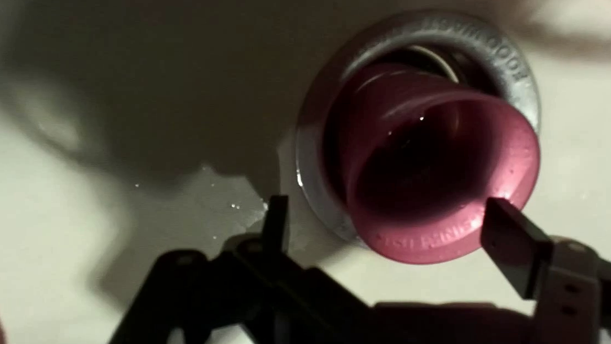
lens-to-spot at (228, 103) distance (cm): 15.8
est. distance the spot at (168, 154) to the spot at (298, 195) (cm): 5.7
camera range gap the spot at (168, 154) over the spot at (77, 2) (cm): 2.5
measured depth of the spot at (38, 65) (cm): 14.3
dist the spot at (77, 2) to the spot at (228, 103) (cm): 6.0
